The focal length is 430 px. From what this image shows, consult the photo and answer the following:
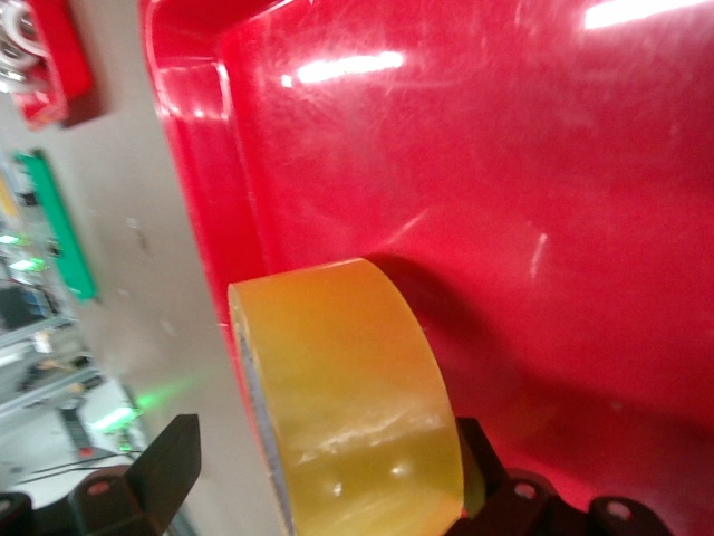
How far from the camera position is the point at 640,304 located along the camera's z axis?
107 millimetres

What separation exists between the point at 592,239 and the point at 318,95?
0.115 metres

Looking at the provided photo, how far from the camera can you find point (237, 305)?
138 mm

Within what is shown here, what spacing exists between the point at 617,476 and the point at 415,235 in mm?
98

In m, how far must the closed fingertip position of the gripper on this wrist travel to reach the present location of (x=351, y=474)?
0.057

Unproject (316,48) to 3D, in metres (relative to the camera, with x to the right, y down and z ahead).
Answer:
(-0.016, -0.083, 0.162)

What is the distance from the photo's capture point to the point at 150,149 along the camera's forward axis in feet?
1.136

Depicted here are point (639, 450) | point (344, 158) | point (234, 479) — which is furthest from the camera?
point (234, 479)

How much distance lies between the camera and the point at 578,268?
0.116 m

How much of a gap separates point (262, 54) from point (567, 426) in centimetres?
18.7

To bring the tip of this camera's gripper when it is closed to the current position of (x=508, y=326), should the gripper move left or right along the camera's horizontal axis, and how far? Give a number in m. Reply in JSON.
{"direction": "right", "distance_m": 0.059}

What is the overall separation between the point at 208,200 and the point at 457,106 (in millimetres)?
154

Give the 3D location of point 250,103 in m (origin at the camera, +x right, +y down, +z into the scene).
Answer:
(-0.053, -0.081, 0.209)

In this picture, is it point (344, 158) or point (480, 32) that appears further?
point (344, 158)

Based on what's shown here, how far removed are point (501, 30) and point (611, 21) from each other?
0.086ft

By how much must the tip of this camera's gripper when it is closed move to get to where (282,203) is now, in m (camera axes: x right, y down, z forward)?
(-0.028, -0.093, 0.055)

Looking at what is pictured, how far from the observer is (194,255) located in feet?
1.153

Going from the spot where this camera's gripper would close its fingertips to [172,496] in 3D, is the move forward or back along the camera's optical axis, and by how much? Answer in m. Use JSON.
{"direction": "back", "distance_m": 0.036}

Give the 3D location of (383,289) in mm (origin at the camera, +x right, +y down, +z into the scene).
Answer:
(7, 6, 135)

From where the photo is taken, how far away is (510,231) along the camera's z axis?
0.417 ft

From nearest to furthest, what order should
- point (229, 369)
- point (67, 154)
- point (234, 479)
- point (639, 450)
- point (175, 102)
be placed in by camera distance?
point (639, 450) → point (175, 102) → point (229, 369) → point (234, 479) → point (67, 154)

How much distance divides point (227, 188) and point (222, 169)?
0.010m

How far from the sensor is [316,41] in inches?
6.31

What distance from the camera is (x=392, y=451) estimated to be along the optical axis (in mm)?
112

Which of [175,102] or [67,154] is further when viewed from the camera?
[67,154]

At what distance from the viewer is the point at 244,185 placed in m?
0.239

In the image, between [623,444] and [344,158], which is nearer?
[623,444]
